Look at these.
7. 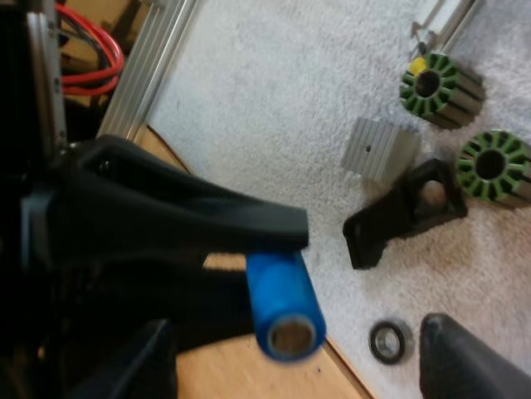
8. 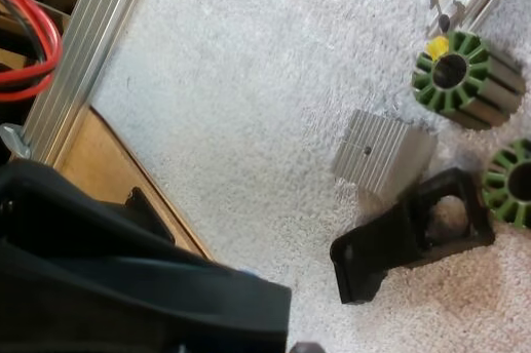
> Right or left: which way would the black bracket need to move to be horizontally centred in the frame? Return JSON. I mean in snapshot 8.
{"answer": "left"}
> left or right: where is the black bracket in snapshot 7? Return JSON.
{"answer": "right"}
